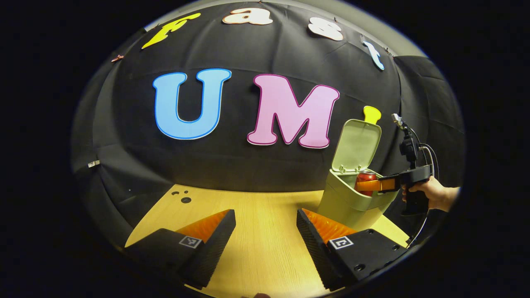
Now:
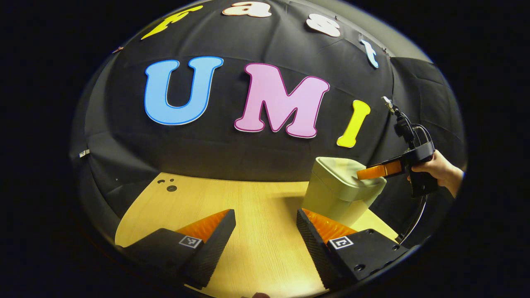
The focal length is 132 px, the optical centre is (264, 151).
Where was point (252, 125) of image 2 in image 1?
[265, 138]
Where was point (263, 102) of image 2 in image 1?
[274, 114]
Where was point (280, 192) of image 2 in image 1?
[295, 202]
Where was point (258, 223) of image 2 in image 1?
[272, 234]
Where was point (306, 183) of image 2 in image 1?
[321, 192]
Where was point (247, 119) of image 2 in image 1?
[260, 133]
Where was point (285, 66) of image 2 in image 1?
[293, 75]
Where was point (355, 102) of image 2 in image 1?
[365, 108]
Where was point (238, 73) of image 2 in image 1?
[247, 85]
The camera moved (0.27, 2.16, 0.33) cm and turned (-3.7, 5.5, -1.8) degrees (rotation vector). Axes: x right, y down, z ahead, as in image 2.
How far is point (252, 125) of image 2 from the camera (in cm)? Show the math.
In image 1: (265, 138)
Lens distortion: small
With the camera's turn undone = (265, 138) rotated by (3.7, -5.5, 1.8) degrees = (253, 129)
Shift in y = 129 - 125 = 4 px, too small to triangulate
Estimated depth ~ 50.0 cm
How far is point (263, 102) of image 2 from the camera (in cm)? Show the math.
In image 1: (274, 114)
Lens distortion: too large to triangulate
Estimated depth ~ 46.1 cm
